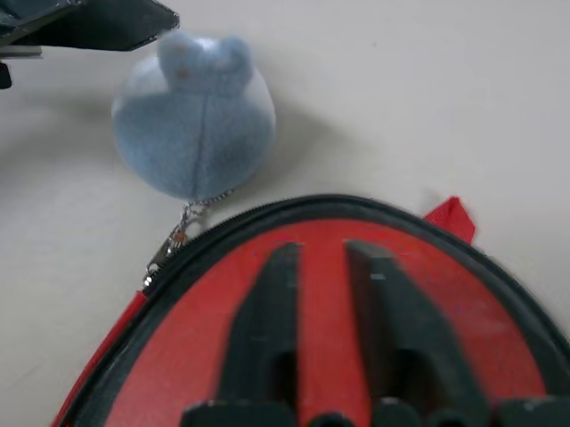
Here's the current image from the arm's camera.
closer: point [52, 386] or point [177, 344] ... point [177, 344]
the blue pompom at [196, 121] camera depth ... 0.146 metres
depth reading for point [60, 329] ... 0.170 metres
